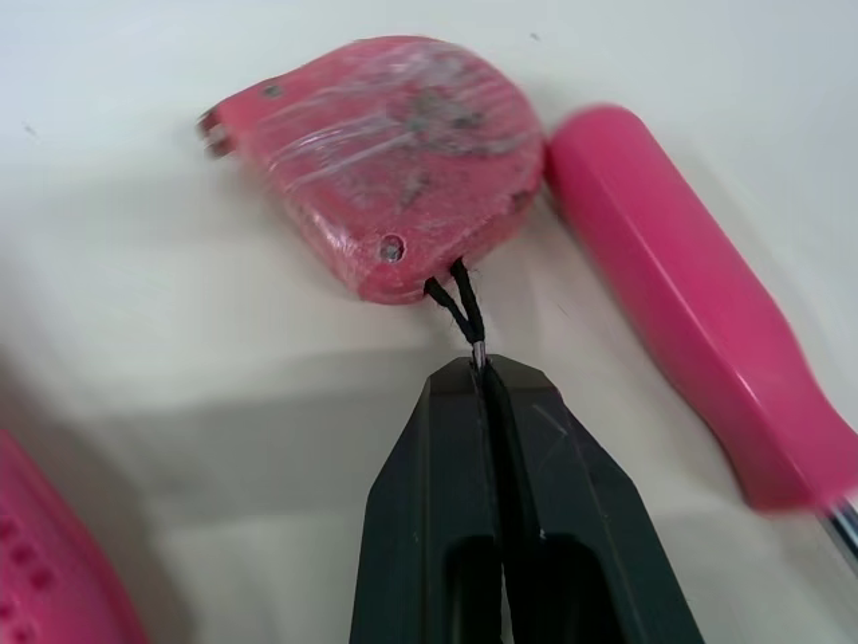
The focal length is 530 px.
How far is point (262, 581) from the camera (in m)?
0.087
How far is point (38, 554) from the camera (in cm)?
7.7
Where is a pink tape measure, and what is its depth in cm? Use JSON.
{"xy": [390, 160], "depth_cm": 10.1}
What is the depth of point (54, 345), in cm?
10.2
